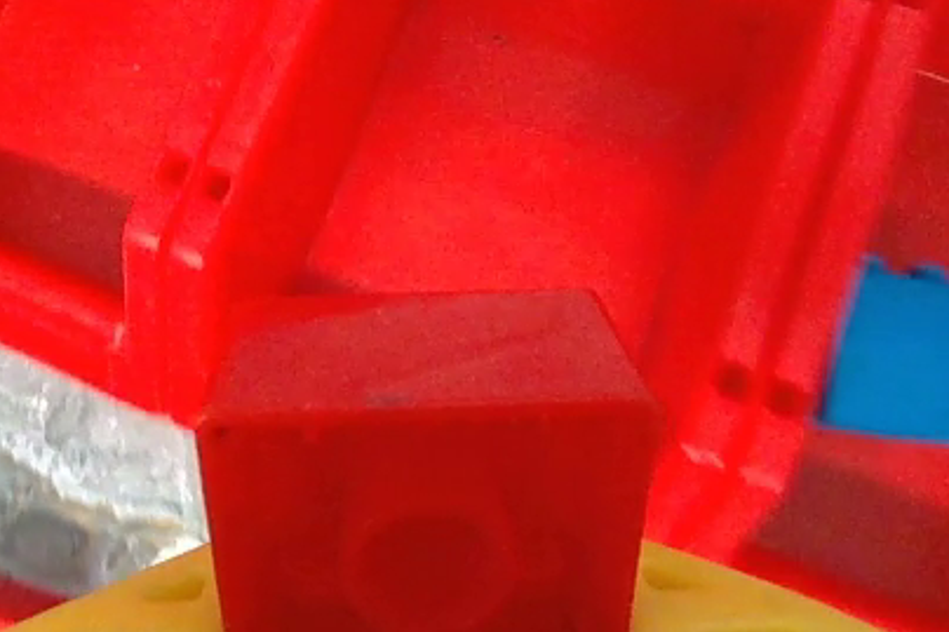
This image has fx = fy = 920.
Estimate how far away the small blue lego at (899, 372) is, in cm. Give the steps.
Actual size ≈ 4.2 cm
Opposite edges: (889, 435), (917, 269)
Size in the image = √((917 − 889)² + (435 − 269)²) = 168 px
Depth = focal length × actual size / size in the image = 920 × 4.2 / 168 = 23.0 cm
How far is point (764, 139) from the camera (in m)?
0.21
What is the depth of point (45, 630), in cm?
7.2
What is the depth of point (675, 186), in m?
0.26
